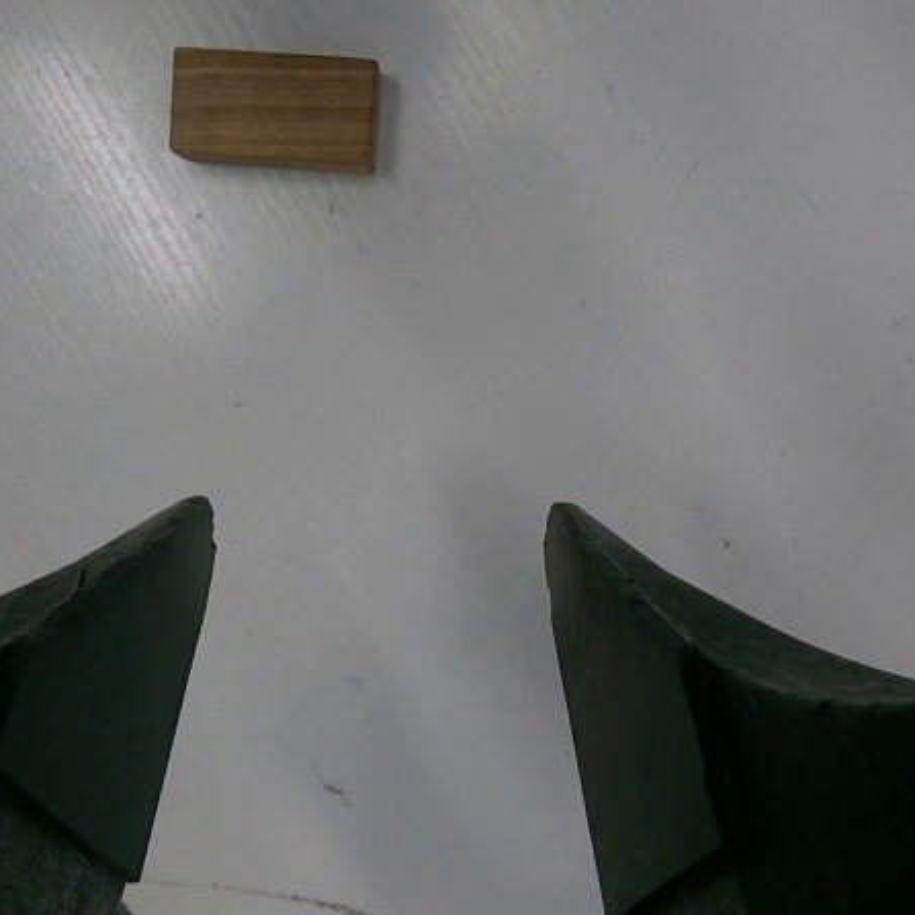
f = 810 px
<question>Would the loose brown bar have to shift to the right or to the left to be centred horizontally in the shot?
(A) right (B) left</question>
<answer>A</answer>
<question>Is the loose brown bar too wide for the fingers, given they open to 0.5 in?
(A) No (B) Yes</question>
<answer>B</answer>
